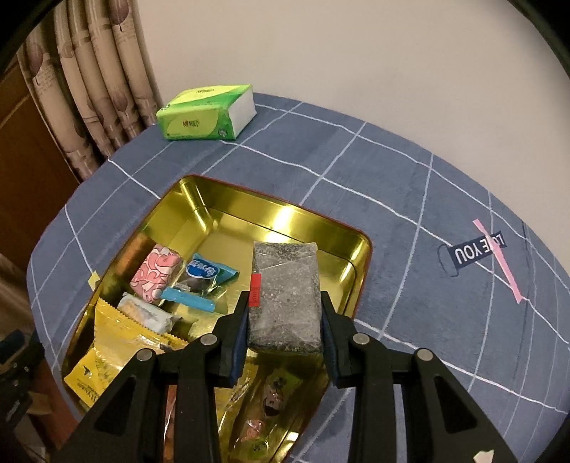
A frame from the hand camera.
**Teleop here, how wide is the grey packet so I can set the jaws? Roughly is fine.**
1 inch wide.

